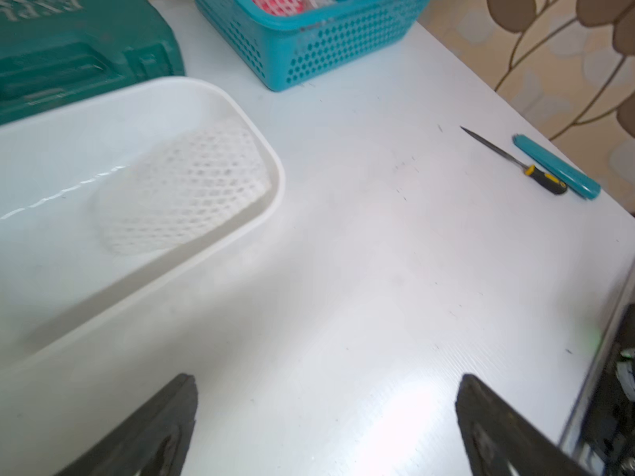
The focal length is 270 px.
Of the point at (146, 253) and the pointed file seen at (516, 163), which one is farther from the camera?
The pointed file seen at (516, 163).
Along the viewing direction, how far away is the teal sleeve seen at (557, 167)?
Its depth is about 388 mm.
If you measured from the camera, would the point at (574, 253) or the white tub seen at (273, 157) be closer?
The white tub seen at (273, 157) is closer.
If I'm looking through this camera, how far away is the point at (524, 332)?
287 mm.
